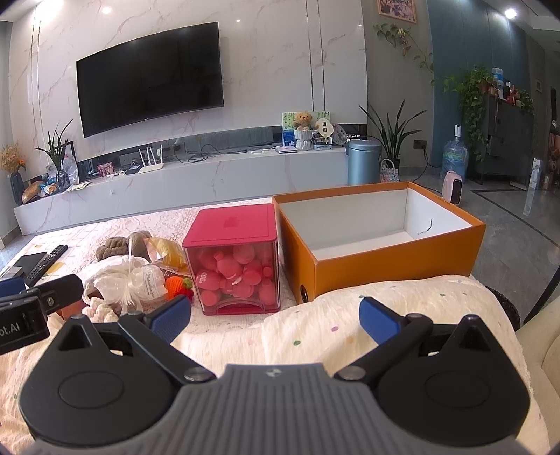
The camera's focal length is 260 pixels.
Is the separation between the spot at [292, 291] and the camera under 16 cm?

No.

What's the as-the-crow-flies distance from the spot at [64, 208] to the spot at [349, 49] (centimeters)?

265.1 cm.

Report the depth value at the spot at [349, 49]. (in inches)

64.5 in.

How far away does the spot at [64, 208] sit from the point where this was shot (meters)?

1.629 m.

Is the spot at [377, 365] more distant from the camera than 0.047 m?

Yes.

